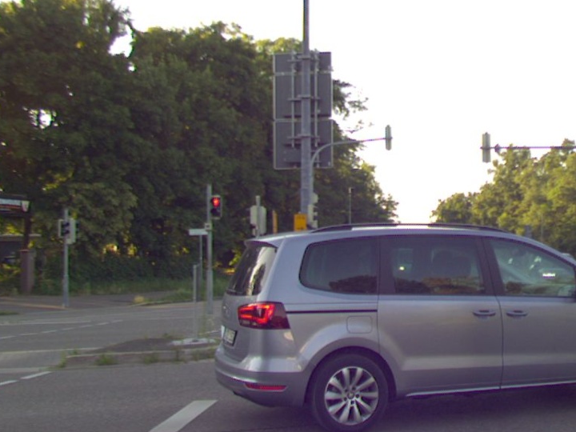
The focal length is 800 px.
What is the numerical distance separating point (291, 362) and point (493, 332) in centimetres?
181

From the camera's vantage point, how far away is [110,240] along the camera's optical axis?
39572mm

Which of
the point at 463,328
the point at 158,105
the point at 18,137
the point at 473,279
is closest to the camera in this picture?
the point at 463,328

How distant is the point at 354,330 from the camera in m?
6.45

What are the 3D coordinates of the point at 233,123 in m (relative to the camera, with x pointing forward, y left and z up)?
(47.20, 2.99, 5.13)

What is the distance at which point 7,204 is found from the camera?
35916 mm

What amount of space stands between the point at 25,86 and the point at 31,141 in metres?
2.43

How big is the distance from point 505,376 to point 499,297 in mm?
675

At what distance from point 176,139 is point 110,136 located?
919 centimetres

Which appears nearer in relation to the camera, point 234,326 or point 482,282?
point 234,326

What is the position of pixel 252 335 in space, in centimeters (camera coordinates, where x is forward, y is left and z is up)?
(626, 26, -91)

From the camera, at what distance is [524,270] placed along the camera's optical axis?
709 centimetres

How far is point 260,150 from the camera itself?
55664mm

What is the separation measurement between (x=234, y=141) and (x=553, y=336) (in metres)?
43.7

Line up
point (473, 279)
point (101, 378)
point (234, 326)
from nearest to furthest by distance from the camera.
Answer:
point (234, 326)
point (473, 279)
point (101, 378)

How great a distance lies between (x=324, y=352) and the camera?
21.0 ft

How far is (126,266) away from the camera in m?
41.4

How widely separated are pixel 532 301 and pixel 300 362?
7.05ft

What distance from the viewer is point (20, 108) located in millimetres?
40234

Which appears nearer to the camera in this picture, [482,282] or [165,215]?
[482,282]

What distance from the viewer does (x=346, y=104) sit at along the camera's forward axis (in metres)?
66.6

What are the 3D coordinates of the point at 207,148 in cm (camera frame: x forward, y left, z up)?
(4719, 447, 375)

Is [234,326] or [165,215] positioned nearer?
[234,326]
